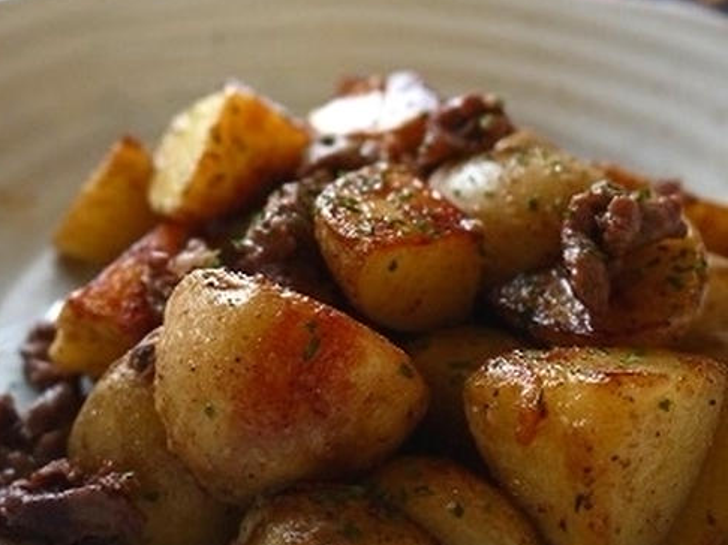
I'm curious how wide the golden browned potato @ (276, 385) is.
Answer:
Measured across, the golden browned potato @ (276, 385) comes to 4.0 cm.
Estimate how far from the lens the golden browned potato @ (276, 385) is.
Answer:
In this image, the depth of the golden browned potato @ (276, 385) is roughly 35.2 cm.
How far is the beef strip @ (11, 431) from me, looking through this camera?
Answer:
From where the picture was taken, the beef strip @ (11, 431) is about 39.2 cm away.
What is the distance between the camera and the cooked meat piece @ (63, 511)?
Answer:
The cooked meat piece @ (63, 511) appears at a camera distance of 36.2 cm.
